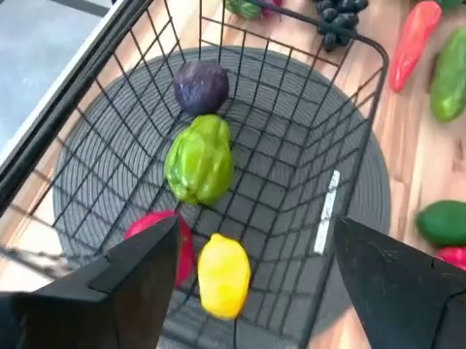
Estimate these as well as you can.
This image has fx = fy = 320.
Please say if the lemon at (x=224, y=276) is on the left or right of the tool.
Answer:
left
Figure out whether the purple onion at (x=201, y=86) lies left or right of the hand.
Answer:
left
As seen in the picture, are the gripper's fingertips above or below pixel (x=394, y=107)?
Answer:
below
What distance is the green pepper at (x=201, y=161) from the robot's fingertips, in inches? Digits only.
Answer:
7.4
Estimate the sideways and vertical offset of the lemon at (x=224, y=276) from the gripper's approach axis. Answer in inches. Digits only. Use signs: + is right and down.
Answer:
(-0.8, 4.5)
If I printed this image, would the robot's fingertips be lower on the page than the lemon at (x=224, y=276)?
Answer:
no
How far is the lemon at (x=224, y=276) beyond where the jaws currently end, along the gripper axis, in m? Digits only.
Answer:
0.124
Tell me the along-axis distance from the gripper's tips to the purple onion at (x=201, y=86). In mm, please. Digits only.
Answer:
245
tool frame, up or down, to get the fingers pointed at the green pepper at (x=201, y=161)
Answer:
down
